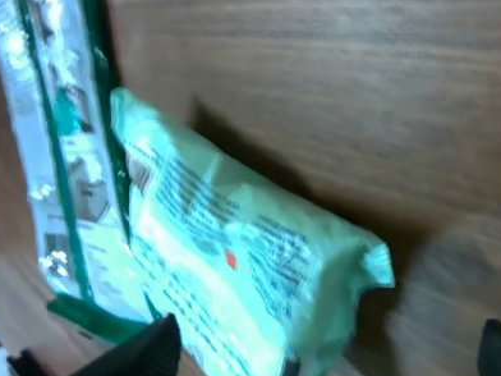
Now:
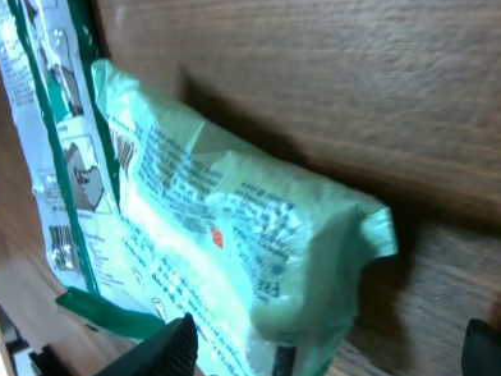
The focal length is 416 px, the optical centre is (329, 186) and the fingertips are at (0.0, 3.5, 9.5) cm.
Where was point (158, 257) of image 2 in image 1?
[169, 273]
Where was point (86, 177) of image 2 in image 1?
[90, 190]
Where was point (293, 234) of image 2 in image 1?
[304, 263]
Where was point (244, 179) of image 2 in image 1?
[260, 211]
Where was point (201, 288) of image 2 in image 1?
[211, 304]
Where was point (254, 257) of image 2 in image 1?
[268, 281]
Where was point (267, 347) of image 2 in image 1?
[276, 359]
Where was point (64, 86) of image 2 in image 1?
[75, 104]
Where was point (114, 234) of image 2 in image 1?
[117, 246]
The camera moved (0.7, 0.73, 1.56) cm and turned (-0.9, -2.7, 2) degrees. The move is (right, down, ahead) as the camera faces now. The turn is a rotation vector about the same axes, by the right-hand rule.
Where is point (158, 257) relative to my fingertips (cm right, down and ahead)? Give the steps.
In image 1: (169, 273)
Lens distortion: small
With the camera's turn undone = (169, 273) rotated by (0.9, 2.7, -2) degrees = (195, 270)
Disparity in x = 195 - 158 = 37 px
Pixels from centre = 195 - 329 = -134 px
Depth = (focal length · move right - pixels from centre · move ahead) / disparity = (416 · 0.7 - (-134) · 1.56) / 37 = (291.2 - (-209.04)) / 37 = 500.24 / 37 = 13.5 cm
Right of the camera = (x - centre x) · depth / focal length = (158 - 329) · 13.5 / 416 = -5.5 cm
Down from the camera = (y - centre y) · depth / focal length = (257 - 186) · 13.5 / 416 = 2.3 cm
Offset = (right, down, depth) - fingertips = (-5.5, 2.3, 13.5) - (0.0, 3.5, 9.5) = (-5.5, -1.2, 4.0) cm
Between the fingers? no
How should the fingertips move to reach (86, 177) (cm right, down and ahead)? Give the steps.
In image 1: (90, 190)
Lens distortion: small
With the camera's turn undone = (90, 190) rotated by (0.9, 2.7, -2) degrees = (116, 191)
Disparity in x = 116 - 86 = 30 px
Pixels from centre = 116 - 329 = -213 px
Depth = (focal length · move right - pixels from centre · move ahead) / disparity = (416 · 0.7 - (-213) · 1.56) / 30 = (291.2 - (-332.28)) / 30 = 623.48 / 30 = 20.8 cm
Right of the camera ≈ -12.3 cm
Down from the camera ≈ -0.5 cm
Offset = (right, down, depth) - fingertips = (-12.3, -0.5, 20.8) - (0.0, 3.5, 9.5) = (-12.3, -4.0, 11.3) cm
Between the fingers? no
